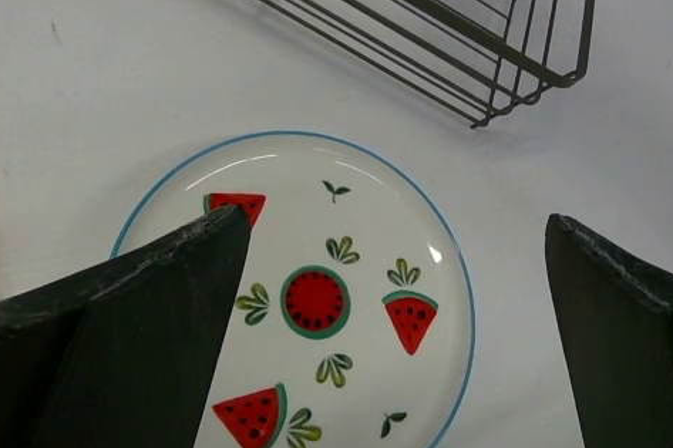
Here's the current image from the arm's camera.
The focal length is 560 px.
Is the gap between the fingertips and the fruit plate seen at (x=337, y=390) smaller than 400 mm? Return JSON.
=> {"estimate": true}
